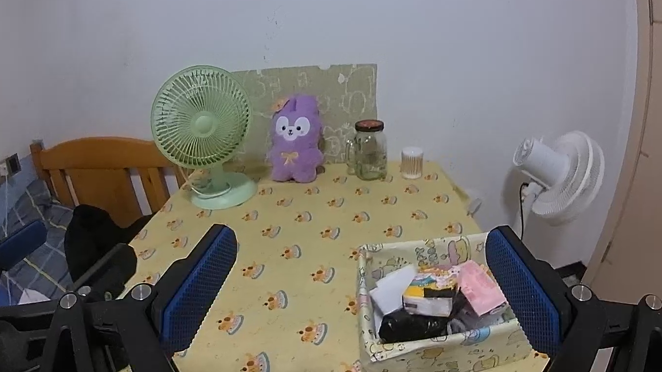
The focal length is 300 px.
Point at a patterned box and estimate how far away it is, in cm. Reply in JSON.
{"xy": [441, 358], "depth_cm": 22.7}
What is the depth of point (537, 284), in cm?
6.8
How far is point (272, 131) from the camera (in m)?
0.776
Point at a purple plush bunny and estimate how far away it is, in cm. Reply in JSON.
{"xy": [297, 148], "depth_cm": 74.2}
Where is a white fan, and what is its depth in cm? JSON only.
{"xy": [563, 177], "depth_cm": 70.7}
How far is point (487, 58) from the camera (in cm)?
80.6
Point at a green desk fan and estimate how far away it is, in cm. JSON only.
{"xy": [204, 138], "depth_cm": 54.0}
